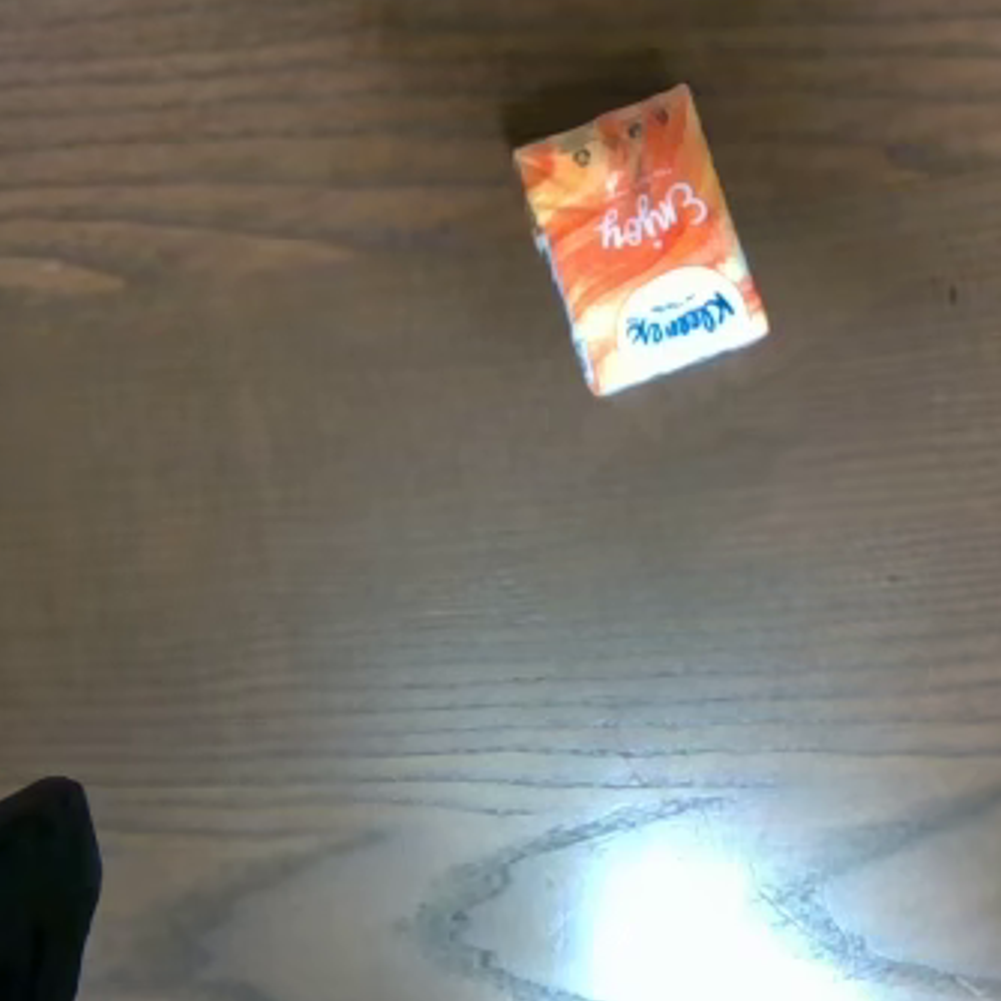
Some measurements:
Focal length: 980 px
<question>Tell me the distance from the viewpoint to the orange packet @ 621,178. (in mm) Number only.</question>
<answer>271</answer>
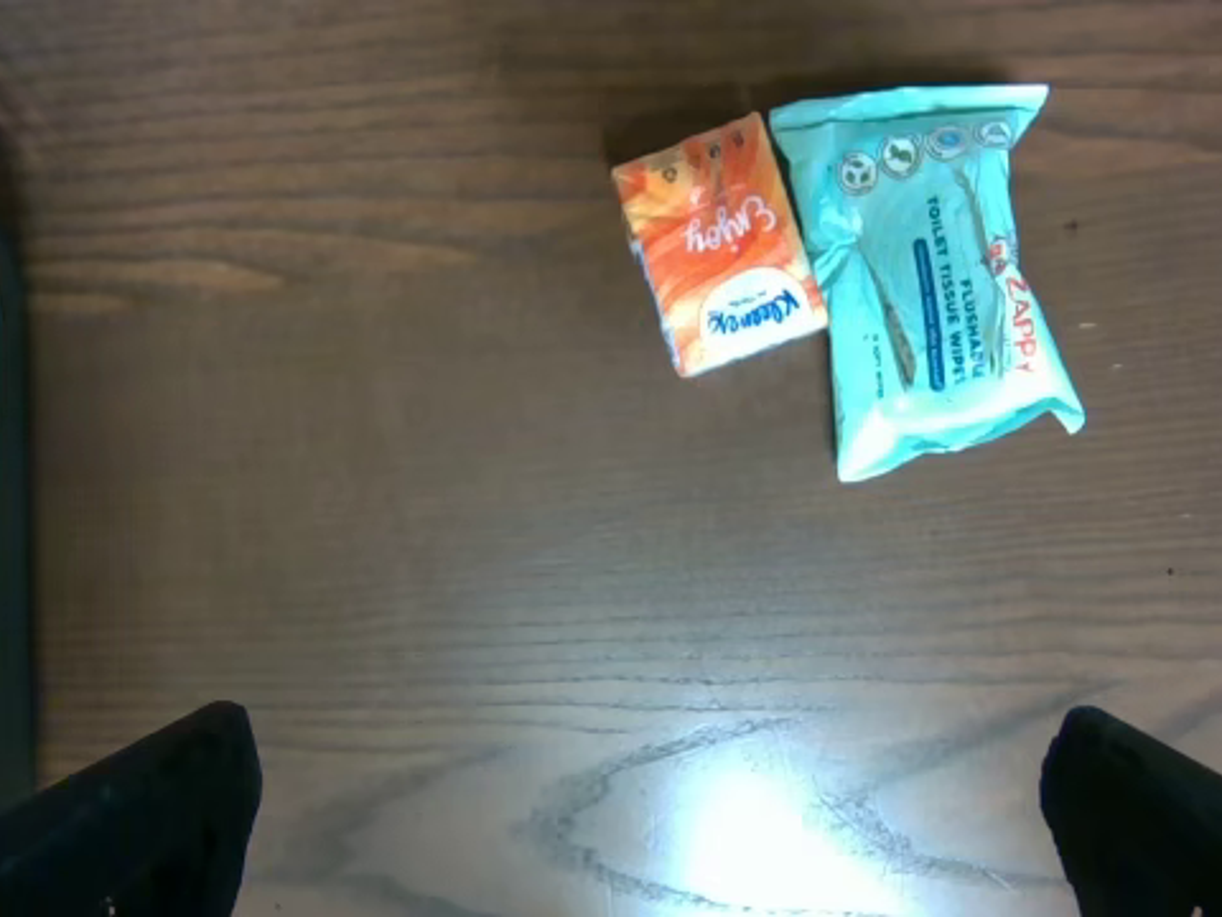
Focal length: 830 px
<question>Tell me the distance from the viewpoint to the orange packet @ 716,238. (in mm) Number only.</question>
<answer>270</answer>
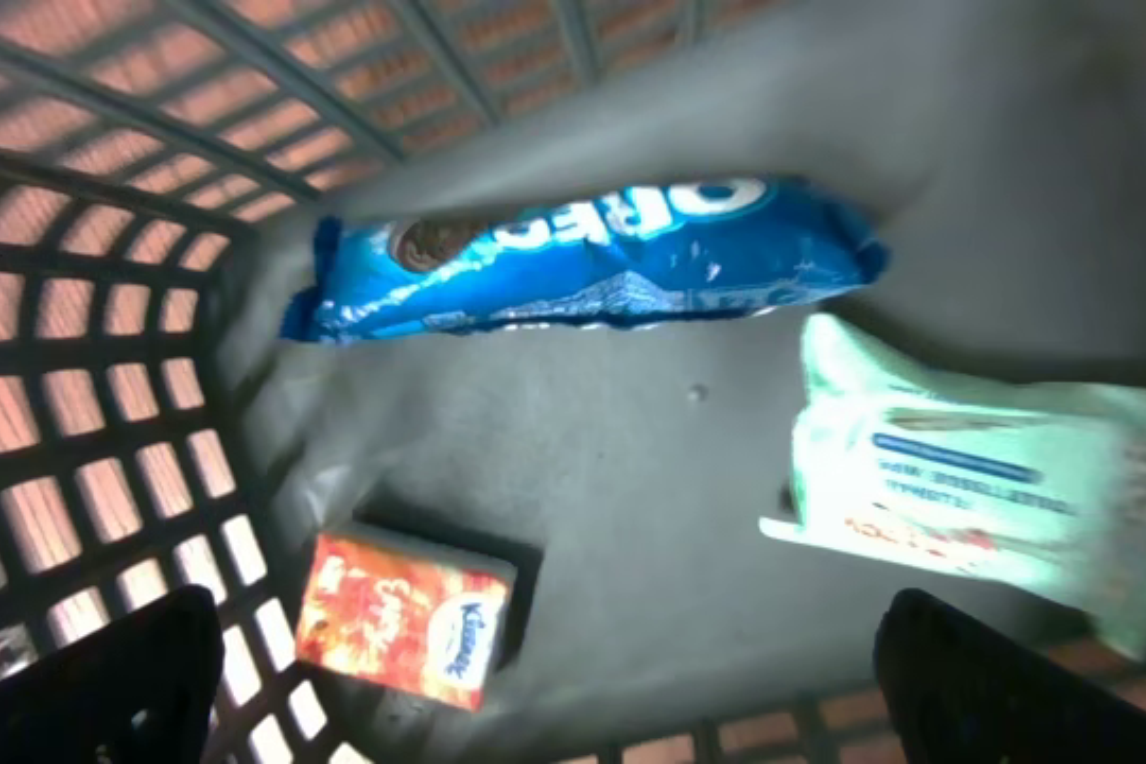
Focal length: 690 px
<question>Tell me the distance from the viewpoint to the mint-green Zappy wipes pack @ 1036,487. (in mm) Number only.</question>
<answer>208</answer>
